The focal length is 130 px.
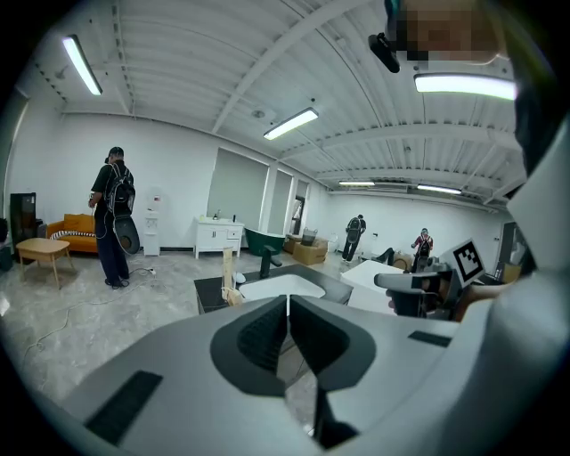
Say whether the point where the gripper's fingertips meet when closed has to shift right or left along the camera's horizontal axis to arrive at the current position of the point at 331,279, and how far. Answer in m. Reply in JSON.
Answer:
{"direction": "right", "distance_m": 0.322}

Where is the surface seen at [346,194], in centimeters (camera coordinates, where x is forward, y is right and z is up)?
(504.9, 244.9, 137.5)

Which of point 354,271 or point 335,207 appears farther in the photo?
point 335,207

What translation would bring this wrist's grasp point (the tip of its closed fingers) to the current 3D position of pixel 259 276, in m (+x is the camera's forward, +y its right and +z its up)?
(0.674, -0.163, -0.239)

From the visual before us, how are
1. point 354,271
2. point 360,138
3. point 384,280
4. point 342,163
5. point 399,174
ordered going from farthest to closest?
point 342,163
point 399,174
point 360,138
point 354,271
point 384,280

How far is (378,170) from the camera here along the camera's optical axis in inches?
120.44

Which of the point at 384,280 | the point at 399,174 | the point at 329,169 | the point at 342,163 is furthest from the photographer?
the point at 329,169

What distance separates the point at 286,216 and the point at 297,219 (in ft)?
2.055

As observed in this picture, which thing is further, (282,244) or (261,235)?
(282,244)

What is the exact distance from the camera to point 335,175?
4.103 metres

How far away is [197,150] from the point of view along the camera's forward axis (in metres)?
2.434

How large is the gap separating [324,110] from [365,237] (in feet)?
14.086

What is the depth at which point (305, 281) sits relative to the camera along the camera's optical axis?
0.836 meters

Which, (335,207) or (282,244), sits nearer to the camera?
(282,244)

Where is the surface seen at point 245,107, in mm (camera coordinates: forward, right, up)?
(1816, -691, 2119)

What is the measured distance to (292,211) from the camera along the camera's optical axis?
4.718 metres

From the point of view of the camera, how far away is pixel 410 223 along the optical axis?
11.265 feet

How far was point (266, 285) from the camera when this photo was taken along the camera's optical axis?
74.4 cm

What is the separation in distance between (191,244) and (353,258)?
16.733 feet

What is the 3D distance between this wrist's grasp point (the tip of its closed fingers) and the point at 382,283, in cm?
18.8

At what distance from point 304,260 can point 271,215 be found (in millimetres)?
1728

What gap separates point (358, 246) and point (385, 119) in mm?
4195

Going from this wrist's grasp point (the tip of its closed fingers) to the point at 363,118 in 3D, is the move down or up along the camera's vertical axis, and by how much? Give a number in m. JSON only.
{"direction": "up", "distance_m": 1.834}

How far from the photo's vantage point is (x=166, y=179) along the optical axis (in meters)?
2.153

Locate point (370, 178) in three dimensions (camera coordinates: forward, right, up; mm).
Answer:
(3833, 2784, 1648)

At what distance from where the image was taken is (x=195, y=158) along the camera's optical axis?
96.45 inches

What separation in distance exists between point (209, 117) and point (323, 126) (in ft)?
7.500
